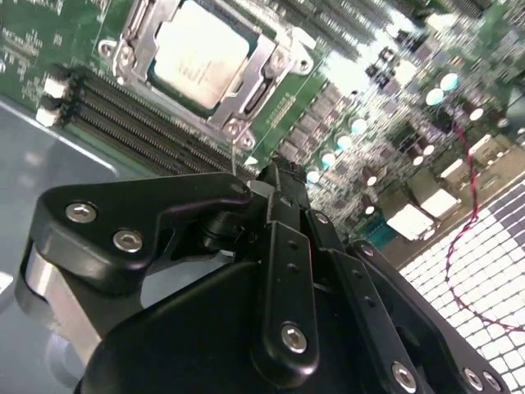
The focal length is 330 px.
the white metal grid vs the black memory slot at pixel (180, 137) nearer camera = The white metal grid.
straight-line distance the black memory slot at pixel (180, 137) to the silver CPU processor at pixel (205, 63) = 5.0 cm.
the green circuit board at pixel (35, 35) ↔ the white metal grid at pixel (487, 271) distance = 26.4 cm.
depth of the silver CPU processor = 17.2 cm.
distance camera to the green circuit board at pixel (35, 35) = 17.8 cm.
